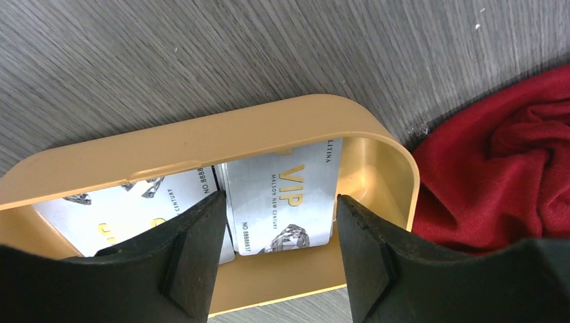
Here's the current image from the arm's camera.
Across the image, toward the red cloth at pixel [491, 157], which way does the tan tray at pixel [109, 161] need to go? Left or right?
Right

In the camera view, which way is the whitish VIP card at pixel [281, 183] from the red cloth at pixel [491, 157]: left or right?
Left

